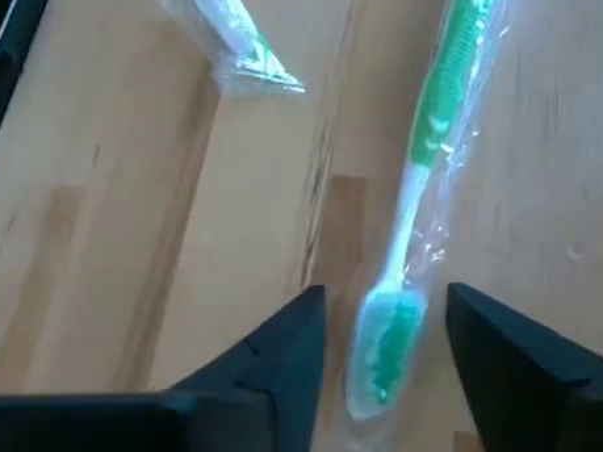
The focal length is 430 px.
Looking through the camera, the point at column 569, row 20 is about 10.8 centimetres away.
Measured from the camera, the closer of the point at column 5, row 120 and the point at column 599, row 327 is the point at column 599, row 327.
The vector from the point at column 569, row 20 to the point at column 5, row 120 has a length of 19.7 centimetres.
The camera is separated from the point at column 171, row 212 by 13.7 centimetres.
The actual distance between the point at column 539, row 99 and the point at column 381, row 294 is close to 6.7 centimetres.
Relative to the camera, the point at column 557, row 242 sits at a depth of 9.7 centimetres.
